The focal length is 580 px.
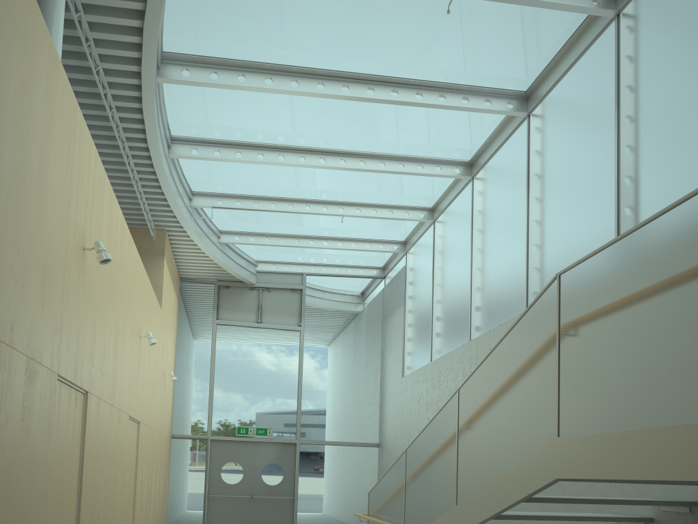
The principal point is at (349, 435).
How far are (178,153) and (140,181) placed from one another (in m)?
0.70

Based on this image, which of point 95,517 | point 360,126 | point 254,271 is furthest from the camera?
point 254,271

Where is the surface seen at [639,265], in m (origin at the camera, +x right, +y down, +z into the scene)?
(1.42, -0.83, 2.83)

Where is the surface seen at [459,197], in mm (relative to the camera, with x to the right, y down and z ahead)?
(1808, -3880, 9451)

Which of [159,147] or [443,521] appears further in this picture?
[159,147]

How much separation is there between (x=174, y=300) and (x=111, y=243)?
6.32 metres

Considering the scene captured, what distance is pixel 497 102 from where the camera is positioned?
23.6ft

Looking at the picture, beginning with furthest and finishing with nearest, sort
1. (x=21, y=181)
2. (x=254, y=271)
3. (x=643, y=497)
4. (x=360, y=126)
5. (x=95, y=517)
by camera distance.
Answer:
1. (x=254, y=271)
2. (x=360, y=126)
3. (x=95, y=517)
4. (x=643, y=497)
5. (x=21, y=181)

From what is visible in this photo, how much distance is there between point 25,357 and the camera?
11.5 ft

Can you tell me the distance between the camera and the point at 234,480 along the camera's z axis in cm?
1299

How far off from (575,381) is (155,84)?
5.76 m

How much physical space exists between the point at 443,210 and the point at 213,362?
234 inches

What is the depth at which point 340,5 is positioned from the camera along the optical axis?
5.68 m

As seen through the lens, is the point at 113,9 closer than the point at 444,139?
Yes

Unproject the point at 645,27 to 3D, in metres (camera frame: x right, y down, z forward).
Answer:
(2.67, -3.68, 5.23)

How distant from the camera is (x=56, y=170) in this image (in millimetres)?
3919

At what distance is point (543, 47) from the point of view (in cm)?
638

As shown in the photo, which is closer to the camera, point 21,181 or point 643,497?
point 21,181

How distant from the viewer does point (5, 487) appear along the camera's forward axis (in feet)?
10.8

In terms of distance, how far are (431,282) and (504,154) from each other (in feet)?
9.80

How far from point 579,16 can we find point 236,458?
9.86 m

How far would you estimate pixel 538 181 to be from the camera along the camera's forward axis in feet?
22.9

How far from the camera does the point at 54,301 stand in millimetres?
4010
